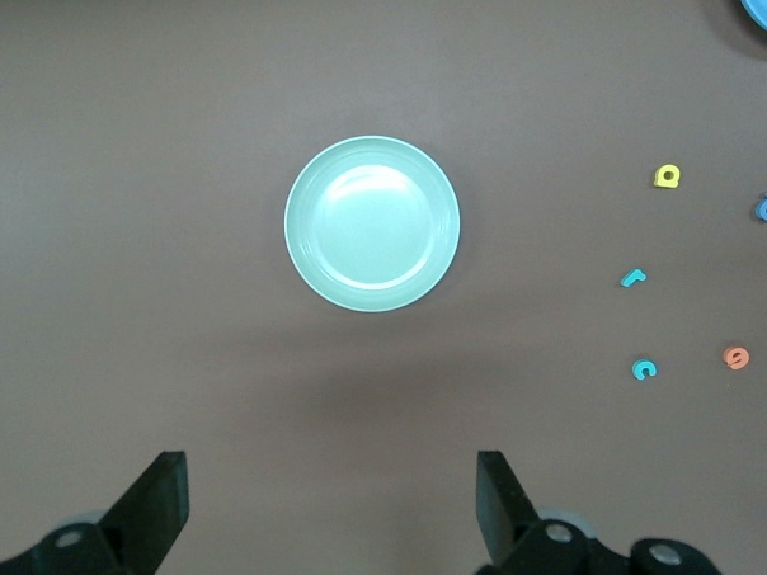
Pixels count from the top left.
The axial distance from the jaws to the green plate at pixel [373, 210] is 0.41 m.
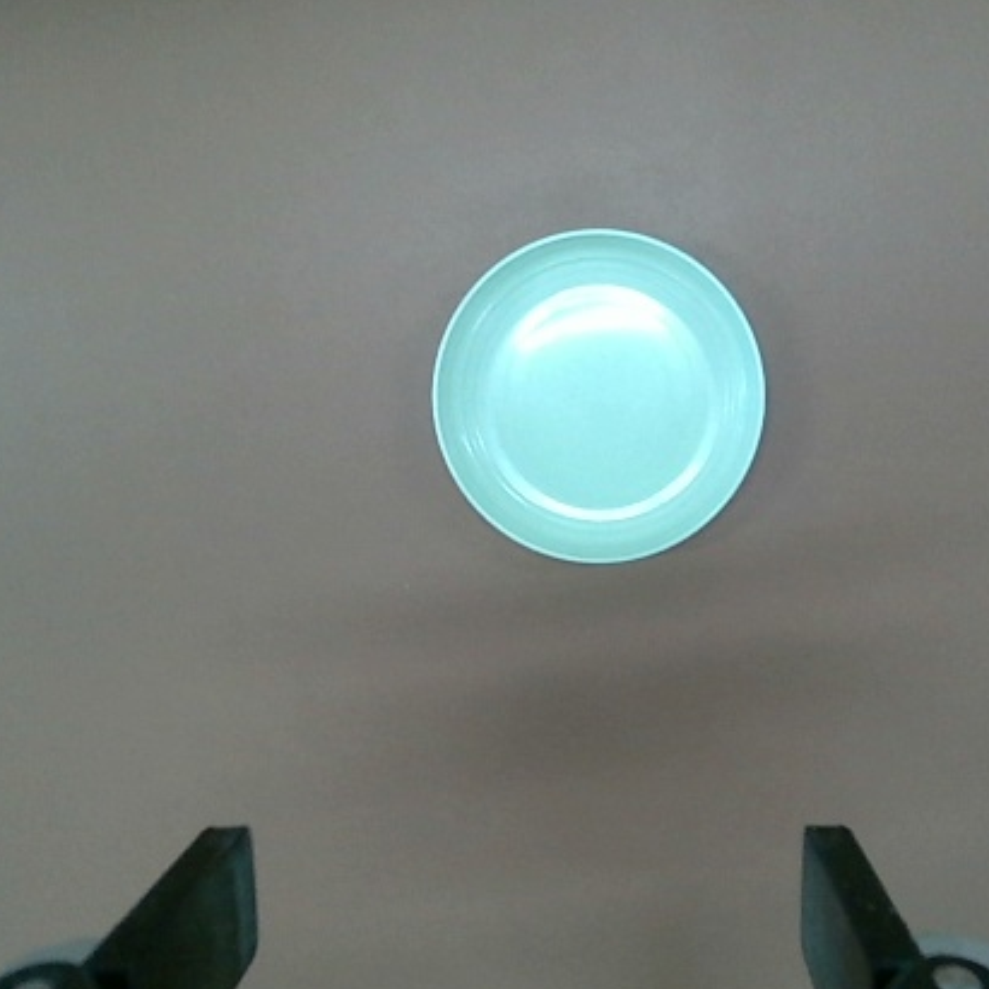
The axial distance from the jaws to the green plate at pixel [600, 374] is 0.41 m.
